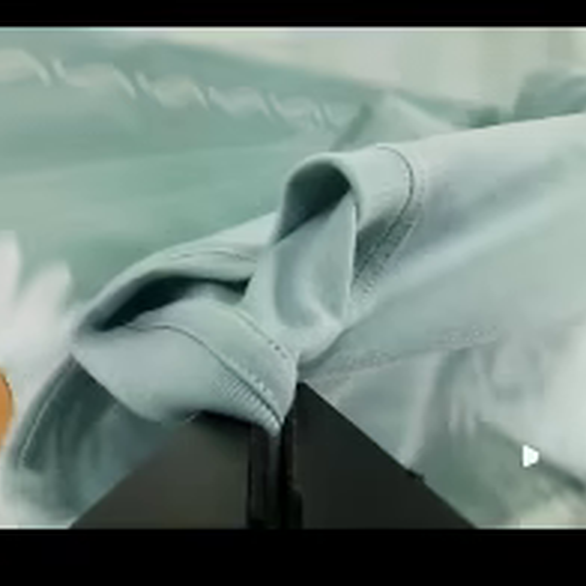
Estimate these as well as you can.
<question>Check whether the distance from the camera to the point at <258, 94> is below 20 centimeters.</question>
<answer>no</answer>
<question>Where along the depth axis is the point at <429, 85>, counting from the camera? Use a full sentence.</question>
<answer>The distance from the camera to the point at <429, 85> is 40.7 centimeters.</answer>
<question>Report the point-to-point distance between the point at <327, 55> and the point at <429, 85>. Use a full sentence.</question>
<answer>The distance separating the point at <327, 55> and the point at <429, 85> is roughly 8.0 centimeters.</answer>
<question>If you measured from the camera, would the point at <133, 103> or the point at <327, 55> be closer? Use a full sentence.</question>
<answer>Between the point at <133, 103> and the point at <327, 55>, the one that comes first in depth is the point at <133, 103>.</answer>
